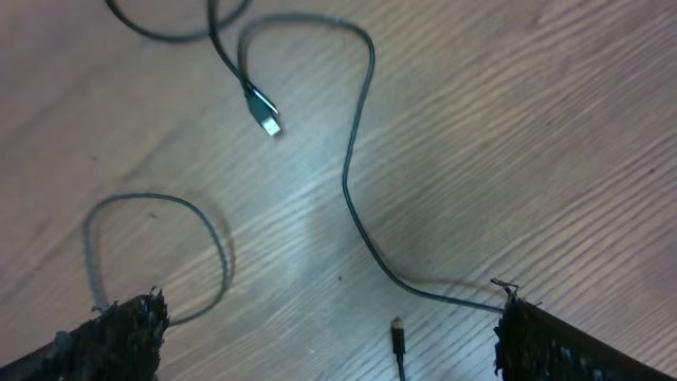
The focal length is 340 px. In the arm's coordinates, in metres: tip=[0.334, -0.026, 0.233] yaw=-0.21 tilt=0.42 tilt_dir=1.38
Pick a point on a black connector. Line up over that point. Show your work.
Black connector: at (396, 328)
Spot straight below the gripper: (339, 223)
Error right in the picture ~ 0.056 m
Error up in the picture ~ -0.103 m
Picture right, in the arm's axes = (cos(yaw), sin(yaw)) = (cos(-0.21), sin(-0.21)) = (0.978, -0.208)
Picture up, in the arm's axes = (-sin(yaw), cos(yaw)) = (0.208, 0.978)
Move = error right * picture right + error up * picture up = 0.056 * (0.978, -0.208) + (-0.103) * (0.208, 0.978) = (0.033, -0.112) m
New position = tip + move = (0.334, -0.026) + (0.033, -0.112) = (0.367, -0.138) m
Length of the move = sqrt(0.033**2 + (-0.112)**2) = 0.117 m
Lined up before the move (within 0.02 m)? 0.117 >= 0.02, so no
